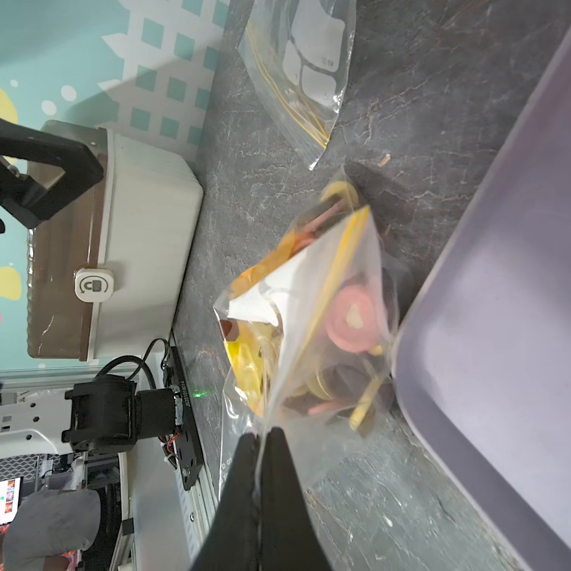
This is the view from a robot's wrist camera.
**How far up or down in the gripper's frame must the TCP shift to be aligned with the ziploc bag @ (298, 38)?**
12.6 centimetres up

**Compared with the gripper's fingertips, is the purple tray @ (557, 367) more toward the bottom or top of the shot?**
Top

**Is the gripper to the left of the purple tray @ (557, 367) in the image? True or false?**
True

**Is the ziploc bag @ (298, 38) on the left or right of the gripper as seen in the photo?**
Right

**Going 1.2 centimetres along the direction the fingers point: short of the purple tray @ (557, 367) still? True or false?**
True

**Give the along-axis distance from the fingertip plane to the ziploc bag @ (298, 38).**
20.0 centimetres

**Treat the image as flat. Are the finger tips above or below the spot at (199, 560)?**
Above

